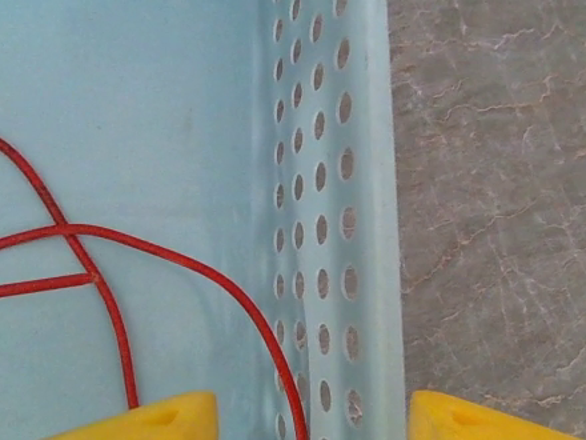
depth from camera for the blue basket @ (x=334, y=172)
1. 7.2 cm
2. 26.5 cm
3. 13.8 cm
3
At what distance from the camera does pixel (x=549, y=180) appear?
1. 24.8 cm
2. 13.4 cm
1
please estimate depth for pixel (x=33, y=232)
1. 16.6 cm
2. 105.4 cm
3. 30.7 cm
4. 56.9 cm
1
As seen in the photo, which lies farther from the camera: pixel (x=316, y=254) or pixel (x=461, y=60)?
1. pixel (x=461, y=60)
2. pixel (x=316, y=254)
1
Order pixel (x=396, y=298) and pixel (x=225, y=94) by distance to the camera: which is closest?
1. pixel (x=396, y=298)
2. pixel (x=225, y=94)
1
please estimate depth for pixel (x=492, y=76)
1. 6.8 cm
2. 12.9 cm
3. 24.4 cm
4. 46.4 cm
3
